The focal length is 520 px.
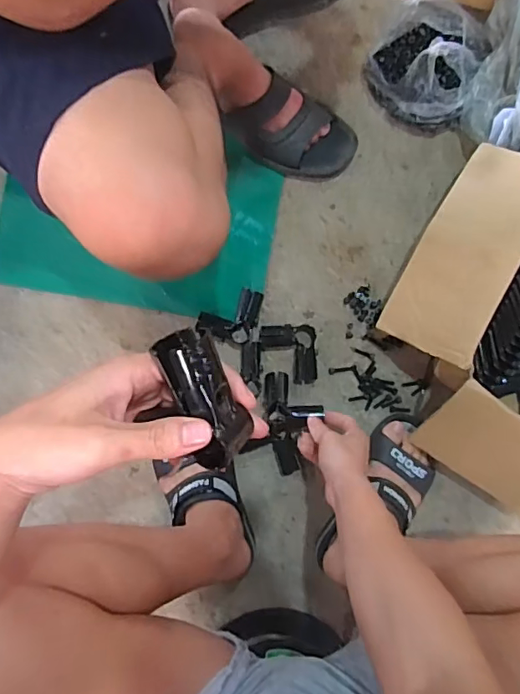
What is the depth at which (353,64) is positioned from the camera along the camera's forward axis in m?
0.79

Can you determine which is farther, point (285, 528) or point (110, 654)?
point (285, 528)

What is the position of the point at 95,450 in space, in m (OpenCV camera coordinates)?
(-0.089, 0.056, 0.290)

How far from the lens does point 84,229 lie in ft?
1.36

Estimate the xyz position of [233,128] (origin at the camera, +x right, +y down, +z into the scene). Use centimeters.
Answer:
(-3.6, -31.3, 75.4)

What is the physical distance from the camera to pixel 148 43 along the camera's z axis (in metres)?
0.50

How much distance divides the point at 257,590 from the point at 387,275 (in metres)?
0.50

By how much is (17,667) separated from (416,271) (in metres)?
0.58

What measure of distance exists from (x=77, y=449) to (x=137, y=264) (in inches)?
6.62

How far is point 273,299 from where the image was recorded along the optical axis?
78.4cm

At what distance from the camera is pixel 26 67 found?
0.42 metres

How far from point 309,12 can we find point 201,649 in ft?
2.79

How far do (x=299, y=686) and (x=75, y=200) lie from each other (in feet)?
1.63

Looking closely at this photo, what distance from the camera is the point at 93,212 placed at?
1.328 ft

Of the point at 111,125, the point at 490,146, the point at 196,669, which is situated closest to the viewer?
the point at 111,125

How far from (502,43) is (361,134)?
0.767ft

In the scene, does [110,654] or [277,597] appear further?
[277,597]

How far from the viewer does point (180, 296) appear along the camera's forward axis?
0.80 meters

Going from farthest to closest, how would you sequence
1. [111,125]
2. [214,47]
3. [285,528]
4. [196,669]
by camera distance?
1. [285,528]
2. [214,47]
3. [196,669]
4. [111,125]

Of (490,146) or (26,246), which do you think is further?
(26,246)

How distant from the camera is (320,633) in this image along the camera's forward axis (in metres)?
0.75

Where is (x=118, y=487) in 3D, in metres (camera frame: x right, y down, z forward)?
(-0.207, 0.207, 0.785)

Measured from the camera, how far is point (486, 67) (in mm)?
747
